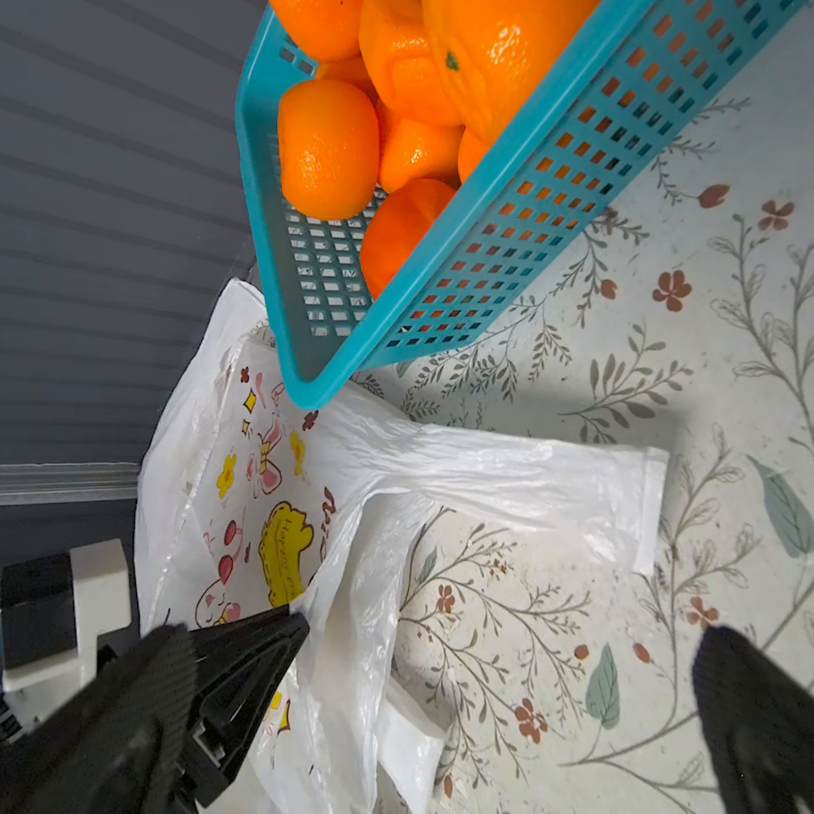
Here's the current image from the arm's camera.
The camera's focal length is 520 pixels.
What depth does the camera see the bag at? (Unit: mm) The distance between the lens and the bag is 464 millimeters.
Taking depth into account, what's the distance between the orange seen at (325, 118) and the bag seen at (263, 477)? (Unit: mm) The 3D distance between the orange seen at (325, 118) and the bag seen at (263, 477) comes to 302 millimeters.
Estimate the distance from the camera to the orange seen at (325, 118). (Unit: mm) Looking through the camera, the orange seen at (325, 118) is about 281 millimeters away.
